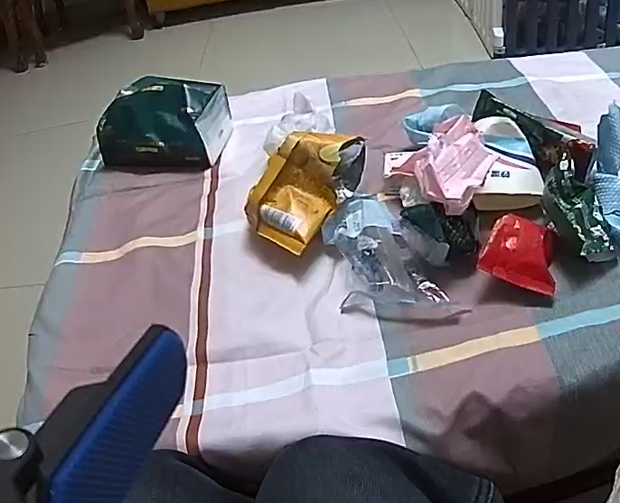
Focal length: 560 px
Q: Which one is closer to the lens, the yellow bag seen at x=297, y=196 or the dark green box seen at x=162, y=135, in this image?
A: the yellow bag
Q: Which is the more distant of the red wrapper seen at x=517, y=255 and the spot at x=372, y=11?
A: the spot at x=372, y=11
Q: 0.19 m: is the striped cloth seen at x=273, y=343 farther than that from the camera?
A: yep
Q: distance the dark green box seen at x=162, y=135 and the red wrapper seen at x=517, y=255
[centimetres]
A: approx. 42.3 cm
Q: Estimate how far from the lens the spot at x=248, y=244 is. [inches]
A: approx. 21.3 in
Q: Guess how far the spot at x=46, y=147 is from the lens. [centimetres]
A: approx. 180.4 cm
